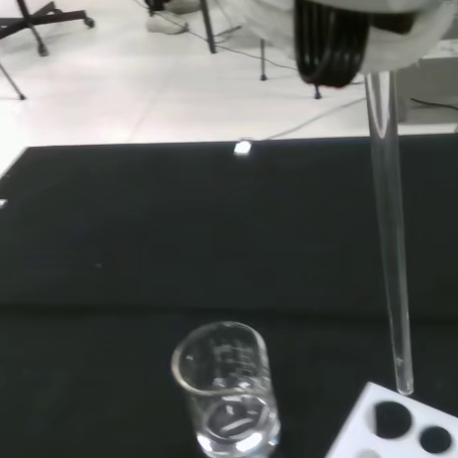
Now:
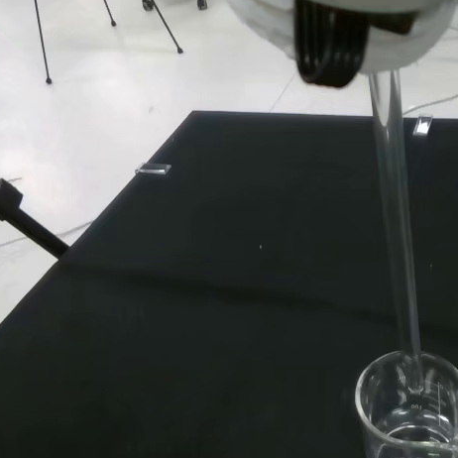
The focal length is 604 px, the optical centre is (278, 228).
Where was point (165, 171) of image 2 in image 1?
[0, 205]
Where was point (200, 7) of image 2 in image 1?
[41, 54]
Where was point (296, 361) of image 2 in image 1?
[134, 359]
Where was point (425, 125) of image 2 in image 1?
[245, 146]
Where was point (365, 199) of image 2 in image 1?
[195, 214]
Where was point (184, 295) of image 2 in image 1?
[23, 317]
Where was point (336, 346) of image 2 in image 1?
[170, 341]
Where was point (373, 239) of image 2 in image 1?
[202, 246]
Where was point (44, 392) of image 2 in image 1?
out of view
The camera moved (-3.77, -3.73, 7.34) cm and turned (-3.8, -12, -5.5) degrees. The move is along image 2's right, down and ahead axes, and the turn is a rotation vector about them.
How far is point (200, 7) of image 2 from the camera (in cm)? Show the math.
Same point in image 1: (41, 54)
Lens distortion: small
With the camera's turn undone = (41, 54) rotated by (3.8, 12, 5.5) degrees = (193, 5)
Parallax in x = 193 - 200 = -7 px, too small to triangulate
Estimated depth ≈ 344.6 cm
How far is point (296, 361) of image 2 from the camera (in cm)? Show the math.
Same point in image 1: (134, 359)
Lens distortion: small
With the camera's turn undone = (134, 359) rotated by (3.8, 12, 5.5) degrees = (254, 307)
Parallax in y = 307 - 361 = -54 px
Pixels from centre = 307 - 228 = 79 px
Depth = (focal length * move down - pixels from centre * move ahead) / parallax = (604 * (-3.73) - 79 * 7.34) / (-54) = (-2252.92 - 579.86) / (-54) = -2832.78 / (-54) = 52.5 cm
